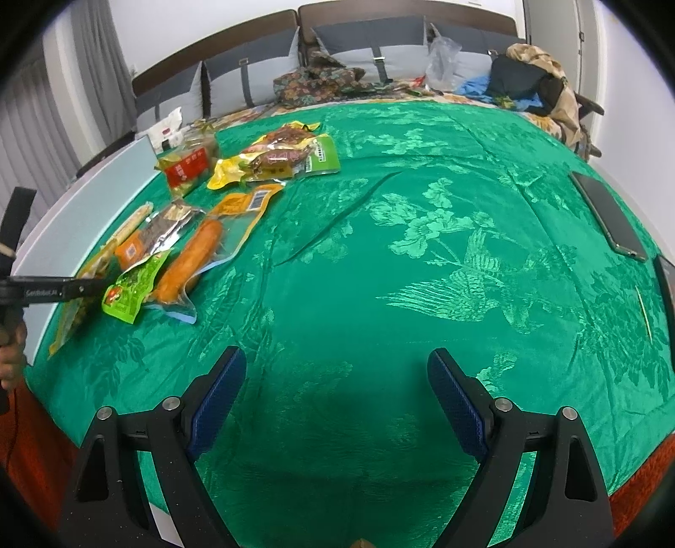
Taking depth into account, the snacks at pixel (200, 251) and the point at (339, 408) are 6.6 in apart.
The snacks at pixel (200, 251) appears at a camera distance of 7.9 in.
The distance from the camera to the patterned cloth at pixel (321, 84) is 33.7 in.
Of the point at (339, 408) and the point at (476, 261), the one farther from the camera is the point at (476, 261).
